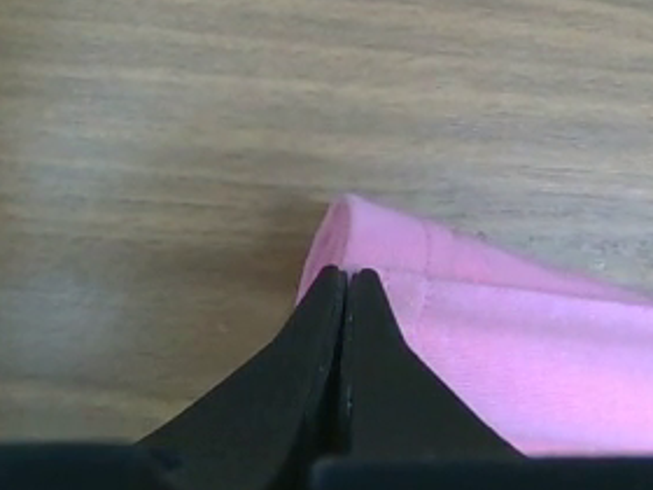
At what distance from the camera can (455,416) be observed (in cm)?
8.8

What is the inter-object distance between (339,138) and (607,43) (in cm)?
7.1

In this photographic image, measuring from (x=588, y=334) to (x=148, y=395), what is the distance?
10.1cm

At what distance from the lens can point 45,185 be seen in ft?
0.64

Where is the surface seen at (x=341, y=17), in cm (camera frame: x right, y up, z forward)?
(0.4, 5.2, 20.4)

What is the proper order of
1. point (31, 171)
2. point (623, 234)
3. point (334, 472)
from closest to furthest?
point (334, 472) < point (31, 171) < point (623, 234)

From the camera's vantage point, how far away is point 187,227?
0.652ft

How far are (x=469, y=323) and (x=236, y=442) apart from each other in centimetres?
13.1

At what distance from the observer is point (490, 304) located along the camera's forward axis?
207 mm

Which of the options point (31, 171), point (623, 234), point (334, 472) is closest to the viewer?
point (334, 472)

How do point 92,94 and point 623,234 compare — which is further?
point 623,234

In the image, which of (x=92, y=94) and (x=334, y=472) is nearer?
(x=334, y=472)

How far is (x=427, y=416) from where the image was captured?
88 millimetres

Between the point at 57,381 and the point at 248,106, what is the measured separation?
0.07 meters

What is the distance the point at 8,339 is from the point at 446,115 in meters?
0.11

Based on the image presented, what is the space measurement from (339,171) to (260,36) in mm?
35

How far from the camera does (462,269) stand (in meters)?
0.21

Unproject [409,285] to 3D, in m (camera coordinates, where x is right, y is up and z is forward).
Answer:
(0.019, -0.009, 0.204)

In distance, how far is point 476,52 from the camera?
0.687 feet

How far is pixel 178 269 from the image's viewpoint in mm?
199

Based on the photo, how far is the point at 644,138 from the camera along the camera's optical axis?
0.712 feet

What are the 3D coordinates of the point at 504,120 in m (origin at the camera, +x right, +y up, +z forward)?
(0.042, 0.029, 0.211)
